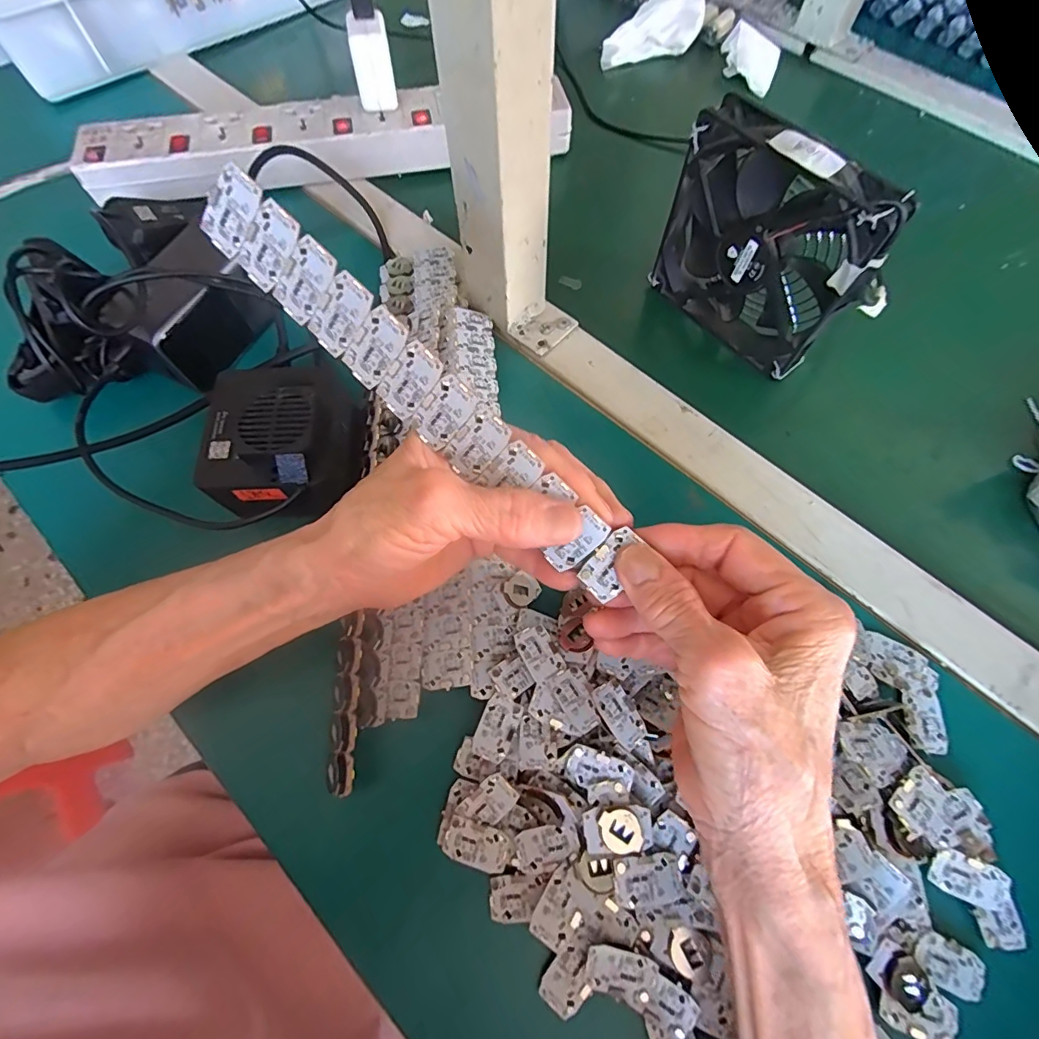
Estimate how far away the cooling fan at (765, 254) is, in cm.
30.1
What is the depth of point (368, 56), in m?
0.362
